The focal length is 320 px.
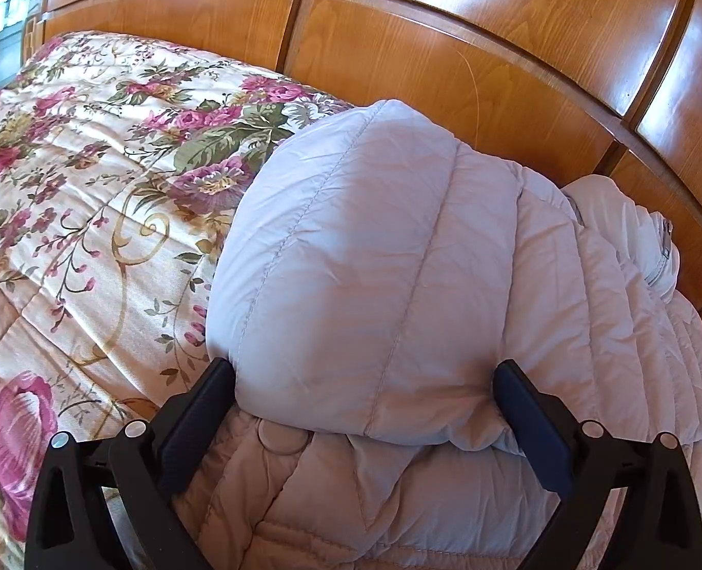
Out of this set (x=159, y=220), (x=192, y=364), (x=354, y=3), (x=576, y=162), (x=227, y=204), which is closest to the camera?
(x=192, y=364)

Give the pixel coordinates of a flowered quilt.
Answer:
[59, 189]

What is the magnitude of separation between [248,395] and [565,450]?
9.3cm

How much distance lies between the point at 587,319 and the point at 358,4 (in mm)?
364

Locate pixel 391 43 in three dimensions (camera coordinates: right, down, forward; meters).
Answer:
(0.041, -0.262, 0.271)

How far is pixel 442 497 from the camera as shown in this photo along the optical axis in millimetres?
84

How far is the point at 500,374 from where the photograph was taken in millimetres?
99

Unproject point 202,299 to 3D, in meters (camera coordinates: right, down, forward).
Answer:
(-0.063, 0.006, 0.126)

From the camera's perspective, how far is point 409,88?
0.300m

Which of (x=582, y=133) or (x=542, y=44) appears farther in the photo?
(x=582, y=133)

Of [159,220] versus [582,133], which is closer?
[159,220]

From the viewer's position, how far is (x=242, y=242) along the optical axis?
0.376 ft

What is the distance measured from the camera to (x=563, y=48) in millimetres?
206

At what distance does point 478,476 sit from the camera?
89 mm

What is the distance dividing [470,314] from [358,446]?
6.2 cm

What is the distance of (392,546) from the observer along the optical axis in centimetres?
7.4

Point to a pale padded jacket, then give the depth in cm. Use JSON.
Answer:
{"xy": [468, 497], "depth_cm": 8.4}

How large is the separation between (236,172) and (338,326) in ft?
0.461

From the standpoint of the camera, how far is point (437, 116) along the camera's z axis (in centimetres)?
31.1
